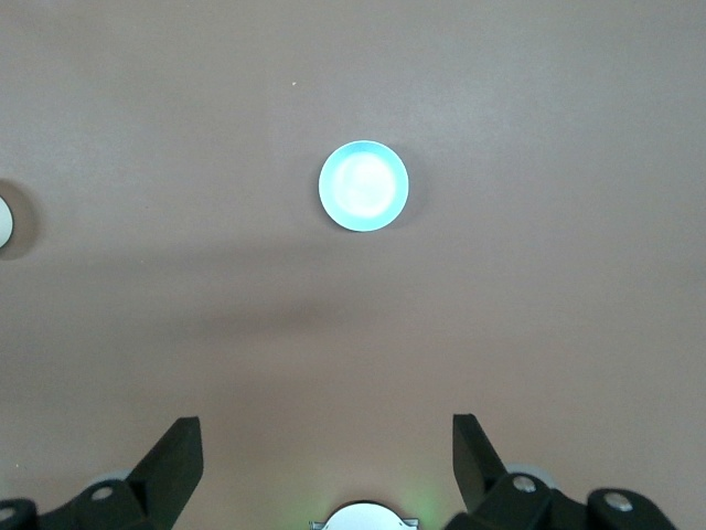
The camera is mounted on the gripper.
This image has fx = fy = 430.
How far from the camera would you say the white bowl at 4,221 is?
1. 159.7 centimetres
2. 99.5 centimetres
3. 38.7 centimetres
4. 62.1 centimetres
4. 62.1 centimetres
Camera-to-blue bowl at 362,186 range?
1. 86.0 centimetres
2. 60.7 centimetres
2. 60.7 centimetres
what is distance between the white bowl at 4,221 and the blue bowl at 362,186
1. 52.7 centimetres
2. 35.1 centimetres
1. 52.7 centimetres
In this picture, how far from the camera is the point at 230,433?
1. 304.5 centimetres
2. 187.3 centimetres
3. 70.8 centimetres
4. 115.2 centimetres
3. 70.8 centimetres
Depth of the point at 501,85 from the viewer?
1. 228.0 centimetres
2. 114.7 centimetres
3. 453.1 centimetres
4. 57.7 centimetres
4. 57.7 centimetres
